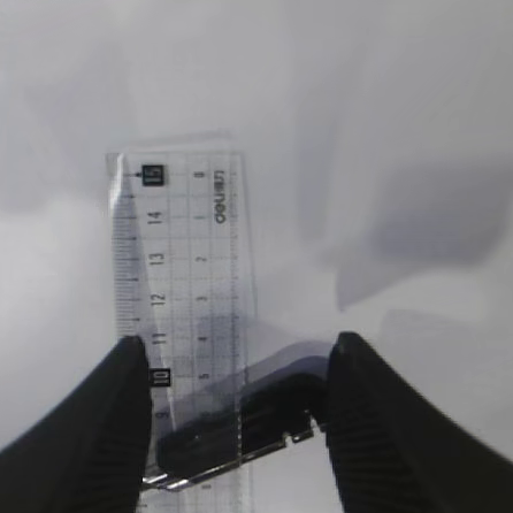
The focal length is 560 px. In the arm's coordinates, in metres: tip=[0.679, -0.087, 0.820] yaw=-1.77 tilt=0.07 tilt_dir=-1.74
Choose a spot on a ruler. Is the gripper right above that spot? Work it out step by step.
Ruler: pixel (178, 289)
Where the gripper would land: (228, 292)
Offset right in the picture ≈ -0.012 m
Offset up in the picture ≈ 0.001 m
Picture right, in the arm's axes = (cos(yaw), sin(yaw)) = (cos(-1.77), sin(-1.77)) = (-0.198, -0.980)
Picture up, in the arm's axes = (-sin(yaw), cos(yaw)) = (0.980, -0.198)
Move = offset right · picture right + offset up · picture up = -0.012 · (-0.198, -0.980) + 0.001 · (0.980, -0.198) = (0.003, 0.012) m
Target = tip + move = (0.679, -0.087) + (0.003, 0.012) = (0.682, -0.075) m
Length of the move = √(0.003² + 0.012²) = 0.012 m
Lined up (within 0.02 m)? 0.012 < 0.02, so yes
